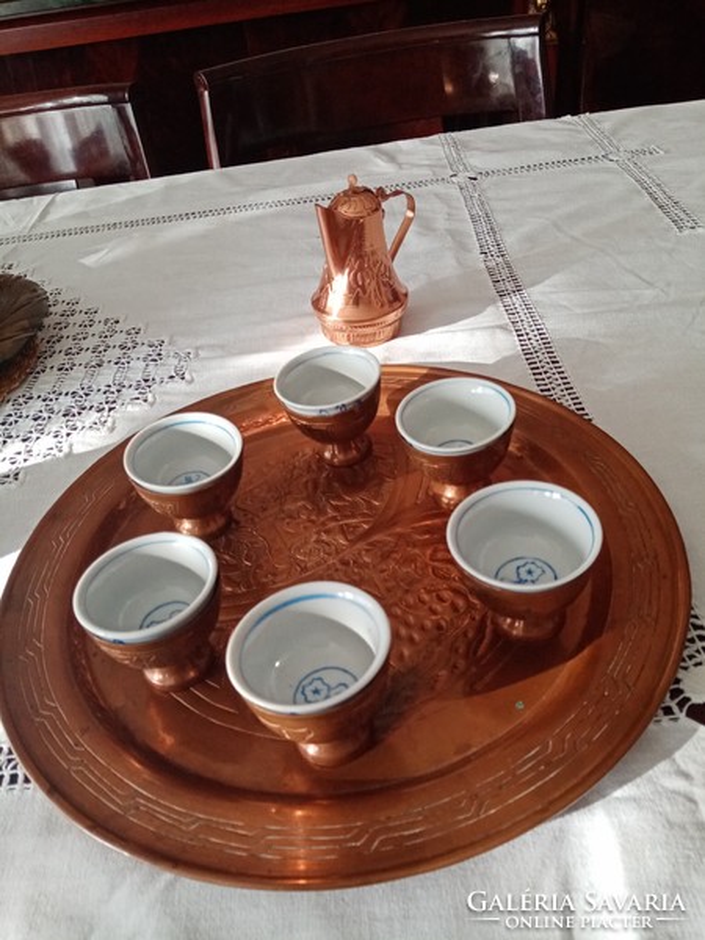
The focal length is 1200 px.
Q: Which of the two, the surface at <591, 204> or the surface at <694, 729>, is further from the camera?
A: the surface at <591, 204>
Q: which is nearer, the coffee pot handle or the surface at <649, 577>
A: the surface at <649, 577>
Q: For this image, determine the depth of the copper coffee pot.
A: 79.7 cm
Q: Tell me how far into the scene the surface at <480, 718> sits, measured from the camera.
A: 57.8 cm
Q: Estimate, in the real 3D scene, the distance from the surface at <591, 204> to the copper coffee pot near <361, 267>.
A: 25.1 cm
Q: Please determine how far apart the surface at <694, 729> and the coffee pot handle near <403, 221> are.
A: 42.2 cm
